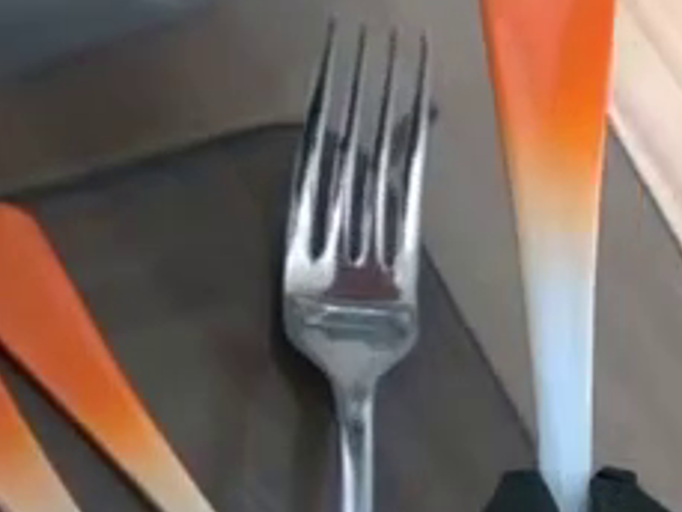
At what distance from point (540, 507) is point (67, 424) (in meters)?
0.097

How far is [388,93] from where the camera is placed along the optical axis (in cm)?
21.9

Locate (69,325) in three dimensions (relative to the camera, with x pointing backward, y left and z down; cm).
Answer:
(-17.1, 4.5, 1.2)

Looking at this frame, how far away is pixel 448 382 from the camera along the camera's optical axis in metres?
0.199

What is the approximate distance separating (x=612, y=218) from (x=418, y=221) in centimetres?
6.4

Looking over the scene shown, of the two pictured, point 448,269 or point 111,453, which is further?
point 448,269

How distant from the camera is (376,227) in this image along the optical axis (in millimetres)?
196

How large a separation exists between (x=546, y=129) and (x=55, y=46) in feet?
0.363

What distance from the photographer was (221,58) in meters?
0.212

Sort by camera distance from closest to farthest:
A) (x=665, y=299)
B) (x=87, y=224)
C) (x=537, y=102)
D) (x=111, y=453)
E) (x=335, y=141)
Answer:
1. (x=537, y=102)
2. (x=111, y=453)
3. (x=87, y=224)
4. (x=335, y=141)
5. (x=665, y=299)

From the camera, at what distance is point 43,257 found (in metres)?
0.175

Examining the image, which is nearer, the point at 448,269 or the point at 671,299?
the point at 448,269

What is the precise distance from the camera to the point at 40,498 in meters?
0.158

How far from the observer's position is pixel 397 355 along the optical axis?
7.50 inches

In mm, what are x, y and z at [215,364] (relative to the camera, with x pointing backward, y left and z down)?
(-182, 22, 20)

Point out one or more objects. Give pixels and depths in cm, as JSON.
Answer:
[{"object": "metal fork", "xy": [352, 251], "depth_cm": 19.3}, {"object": "orange-handled utensil", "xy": [549, 46], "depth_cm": 12.9}, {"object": "grey bin", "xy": [108, 192], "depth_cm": 18.9}]

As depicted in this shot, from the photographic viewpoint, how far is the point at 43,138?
0.189 metres
